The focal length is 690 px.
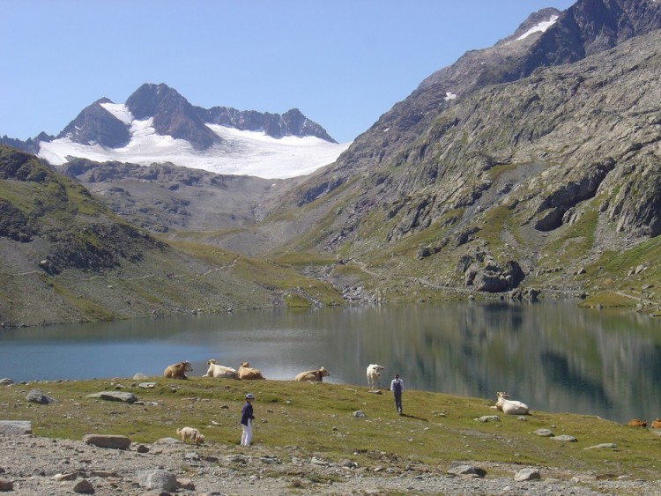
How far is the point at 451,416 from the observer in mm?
48125

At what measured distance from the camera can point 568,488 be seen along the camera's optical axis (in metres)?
25.1

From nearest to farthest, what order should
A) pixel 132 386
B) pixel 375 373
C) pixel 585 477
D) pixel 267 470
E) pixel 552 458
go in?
pixel 267 470
pixel 585 477
pixel 552 458
pixel 132 386
pixel 375 373

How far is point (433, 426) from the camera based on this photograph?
4222 cm

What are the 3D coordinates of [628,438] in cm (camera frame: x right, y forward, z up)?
(1891, 4400, -1207)

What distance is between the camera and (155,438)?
29.8 meters

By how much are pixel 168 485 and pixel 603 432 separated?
115ft

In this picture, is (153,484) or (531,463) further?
(531,463)

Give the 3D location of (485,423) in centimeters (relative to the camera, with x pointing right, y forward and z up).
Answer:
(1039, 4662, -1178)

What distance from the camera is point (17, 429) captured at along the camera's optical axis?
2762 cm

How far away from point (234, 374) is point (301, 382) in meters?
5.53

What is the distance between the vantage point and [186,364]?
53594 millimetres

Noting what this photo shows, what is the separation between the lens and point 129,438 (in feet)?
95.1

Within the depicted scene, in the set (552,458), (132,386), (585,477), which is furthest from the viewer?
(132,386)

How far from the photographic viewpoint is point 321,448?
1229 inches

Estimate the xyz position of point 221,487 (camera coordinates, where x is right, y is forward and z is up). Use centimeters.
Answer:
(-340, 2167, -748)

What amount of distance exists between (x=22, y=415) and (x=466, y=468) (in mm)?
20483

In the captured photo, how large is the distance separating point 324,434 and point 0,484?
18560 millimetres

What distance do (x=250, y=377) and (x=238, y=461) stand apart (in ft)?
93.8

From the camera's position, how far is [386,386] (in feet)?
249

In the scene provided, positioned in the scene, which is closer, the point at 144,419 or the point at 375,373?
the point at 144,419

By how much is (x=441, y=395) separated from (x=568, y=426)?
15583 millimetres

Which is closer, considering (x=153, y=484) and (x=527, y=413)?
(x=153, y=484)
